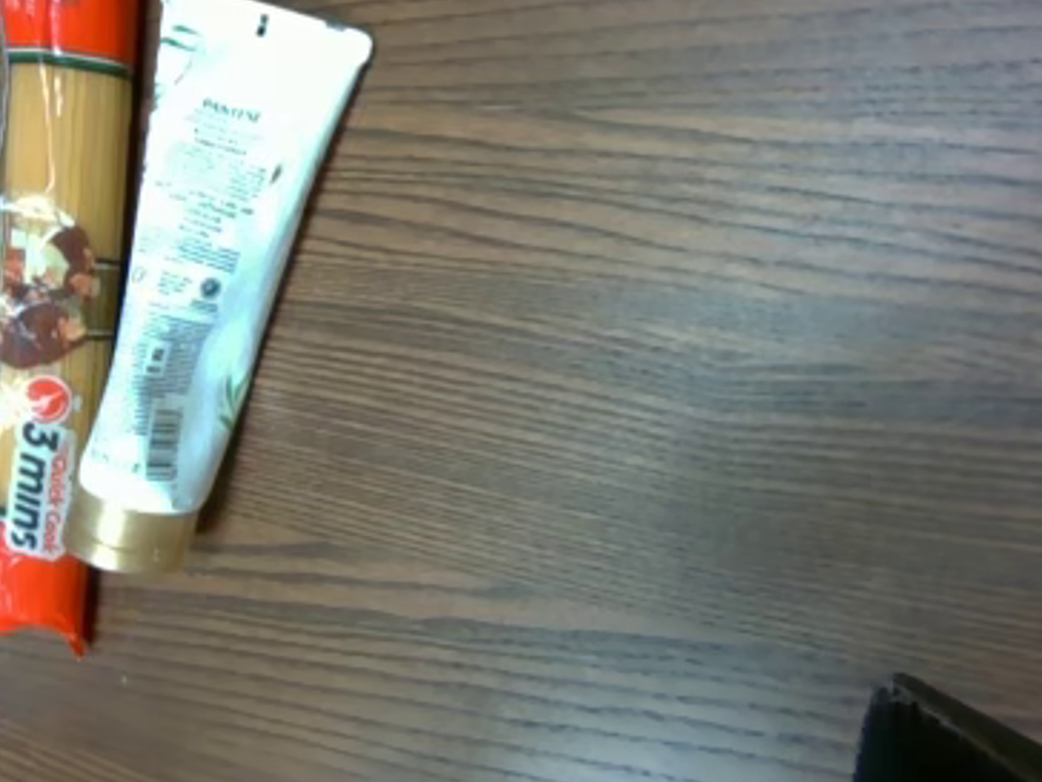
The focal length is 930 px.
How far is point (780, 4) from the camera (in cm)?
28.1
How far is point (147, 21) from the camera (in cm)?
37.6
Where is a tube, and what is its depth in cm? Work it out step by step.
Pixel: (198, 221)
Endpoints: (106, 567), (271, 7)
Size in pixels = √((271 − 106)² + (567 − 7)²) = 584 px
True size ≈ 21.4 cm
Distance = focal length × true size ÷ size in pixels = 930 × 21.4 ÷ 584 = 34.1 cm
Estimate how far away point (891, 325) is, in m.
0.274
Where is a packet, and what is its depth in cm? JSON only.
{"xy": [12, 282], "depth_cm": 36.2}
